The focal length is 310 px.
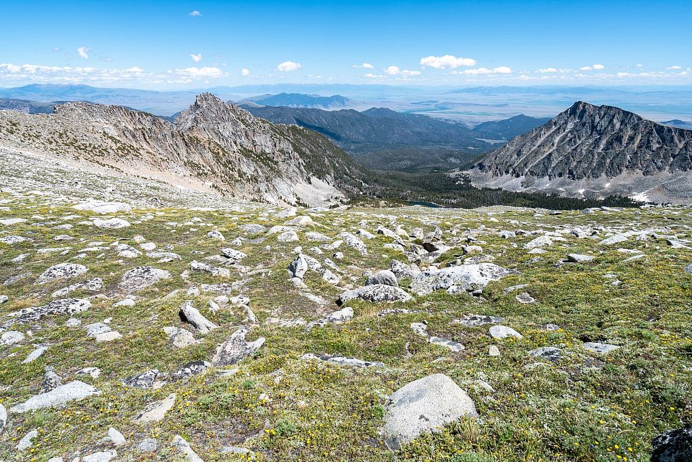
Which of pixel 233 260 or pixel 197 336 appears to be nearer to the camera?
pixel 197 336

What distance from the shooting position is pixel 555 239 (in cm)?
2848

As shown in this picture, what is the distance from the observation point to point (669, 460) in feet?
20.9

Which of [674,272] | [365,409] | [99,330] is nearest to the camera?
[365,409]

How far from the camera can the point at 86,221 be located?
1101 inches

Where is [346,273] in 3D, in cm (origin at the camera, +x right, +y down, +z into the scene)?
(2, 304, 2228)

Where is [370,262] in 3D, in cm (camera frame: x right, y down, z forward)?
(195, 251, 2466)

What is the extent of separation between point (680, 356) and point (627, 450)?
5235 mm

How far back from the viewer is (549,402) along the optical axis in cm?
880

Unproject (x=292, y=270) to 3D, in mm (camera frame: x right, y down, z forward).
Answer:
(-3631, 2649, 21078)

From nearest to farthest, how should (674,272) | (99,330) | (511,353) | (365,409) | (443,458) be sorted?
(443,458) → (365,409) → (511,353) → (99,330) → (674,272)

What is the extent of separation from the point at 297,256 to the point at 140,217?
796 inches

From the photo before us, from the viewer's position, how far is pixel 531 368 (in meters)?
10.4

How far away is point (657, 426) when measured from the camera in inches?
296

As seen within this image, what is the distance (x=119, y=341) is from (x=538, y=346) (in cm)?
1713

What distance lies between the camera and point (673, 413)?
773 cm

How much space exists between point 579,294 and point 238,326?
17222 millimetres

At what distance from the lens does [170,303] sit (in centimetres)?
1608

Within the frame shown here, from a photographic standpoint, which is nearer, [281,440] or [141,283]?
[281,440]

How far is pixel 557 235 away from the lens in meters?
30.4

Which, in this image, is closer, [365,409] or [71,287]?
[365,409]

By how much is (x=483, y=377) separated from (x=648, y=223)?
47.0 m

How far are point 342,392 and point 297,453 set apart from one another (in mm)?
2544
